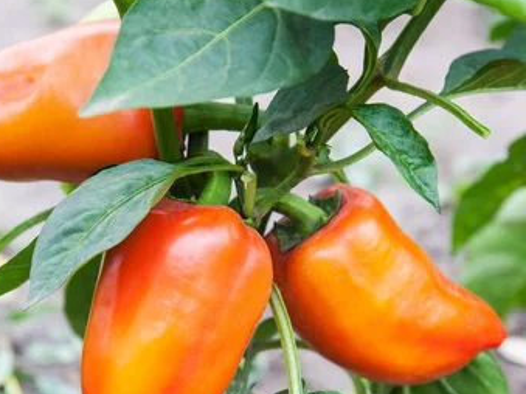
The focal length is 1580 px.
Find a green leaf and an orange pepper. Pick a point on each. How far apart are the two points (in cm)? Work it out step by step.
Green leaf: at (211, 34), depth: about 47.8 cm
Orange pepper: at (169, 331), depth: about 52.2 cm
Gap across the image: about 9.2 cm
Depth gap = 52.2 - 47.8 = 4.4 cm
Total distance = sqrt(gap across the image^2 + depth gap^2) = sqrt(9.2^2 + 4.4^2) = 10.2 cm
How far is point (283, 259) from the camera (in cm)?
58.6
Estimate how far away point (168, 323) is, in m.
0.522
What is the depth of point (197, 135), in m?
0.599
